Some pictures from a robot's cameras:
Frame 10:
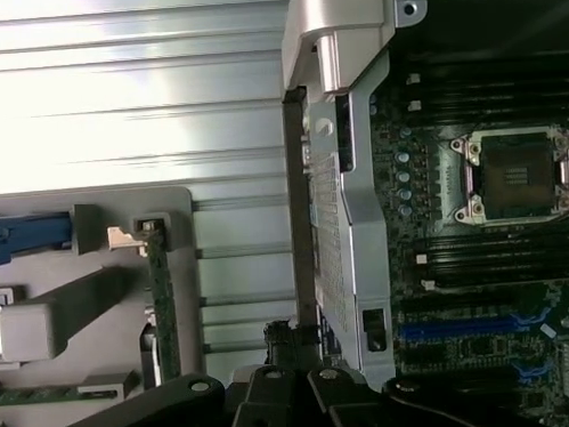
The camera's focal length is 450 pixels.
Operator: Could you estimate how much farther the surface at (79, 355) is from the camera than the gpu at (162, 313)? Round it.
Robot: 6 centimeters
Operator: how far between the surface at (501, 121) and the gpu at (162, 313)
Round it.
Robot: 29 centimeters
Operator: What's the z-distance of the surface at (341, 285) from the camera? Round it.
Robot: 24 centimeters
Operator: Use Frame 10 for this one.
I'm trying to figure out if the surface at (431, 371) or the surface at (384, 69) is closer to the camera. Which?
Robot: the surface at (384, 69)
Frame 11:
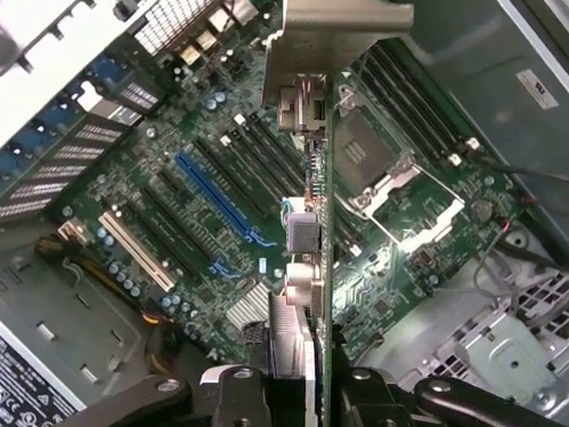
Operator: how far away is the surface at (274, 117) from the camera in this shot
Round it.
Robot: 38 centimeters
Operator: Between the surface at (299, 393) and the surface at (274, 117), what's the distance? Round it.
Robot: 30 centimeters
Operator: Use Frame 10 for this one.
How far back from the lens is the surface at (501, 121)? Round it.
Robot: 36 centimeters
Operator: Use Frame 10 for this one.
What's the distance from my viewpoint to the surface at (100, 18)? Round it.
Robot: 35 centimeters
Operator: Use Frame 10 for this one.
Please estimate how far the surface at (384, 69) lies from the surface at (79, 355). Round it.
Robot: 32 centimeters
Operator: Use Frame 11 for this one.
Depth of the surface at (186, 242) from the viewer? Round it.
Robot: 39 centimeters
